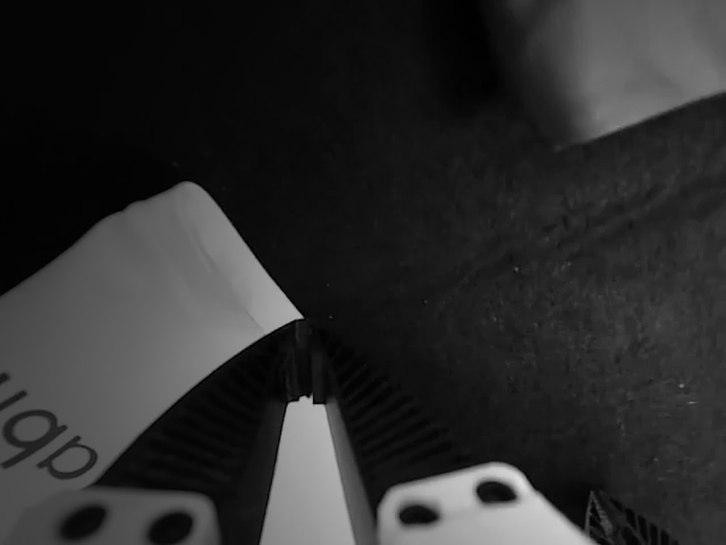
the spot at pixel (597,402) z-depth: 7.4 inches
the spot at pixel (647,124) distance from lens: 7.0 inches
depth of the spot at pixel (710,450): 7.3 inches
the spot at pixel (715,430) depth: 7.3 inches
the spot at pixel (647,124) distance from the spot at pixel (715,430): 4.4 inches
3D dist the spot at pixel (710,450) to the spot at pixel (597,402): 1.7 inches
